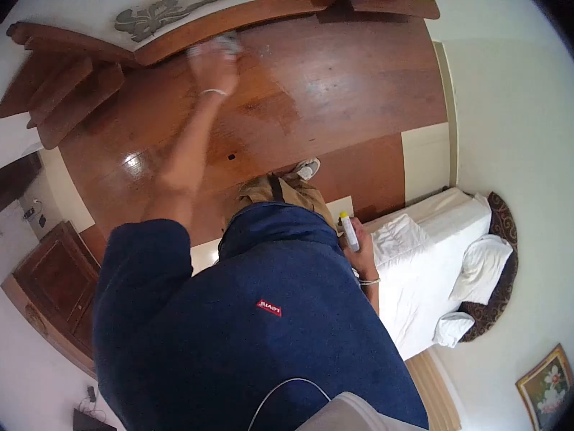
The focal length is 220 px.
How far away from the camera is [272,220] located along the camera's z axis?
1.345 ft

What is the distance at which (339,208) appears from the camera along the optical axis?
1.563 meters

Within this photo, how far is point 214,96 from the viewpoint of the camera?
15.90 inches

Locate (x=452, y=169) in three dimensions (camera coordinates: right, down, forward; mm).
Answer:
(1448, -412, 1502)

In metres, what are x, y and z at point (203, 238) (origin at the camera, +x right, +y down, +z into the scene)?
(-0.458, 0.125, 1.152)

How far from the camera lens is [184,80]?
427 millimetres

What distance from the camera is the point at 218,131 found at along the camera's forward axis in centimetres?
51.0

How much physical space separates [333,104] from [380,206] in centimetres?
115.3

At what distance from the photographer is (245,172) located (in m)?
0.573

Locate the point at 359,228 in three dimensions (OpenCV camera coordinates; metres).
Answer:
(0.169, 0.029, 0.494)

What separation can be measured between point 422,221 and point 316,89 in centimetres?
108.0

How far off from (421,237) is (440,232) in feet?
0.469

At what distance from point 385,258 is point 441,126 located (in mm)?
1204

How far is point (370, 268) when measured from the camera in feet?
1.527

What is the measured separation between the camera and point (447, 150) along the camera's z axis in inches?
56.57

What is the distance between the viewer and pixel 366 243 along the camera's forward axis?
1.570ft
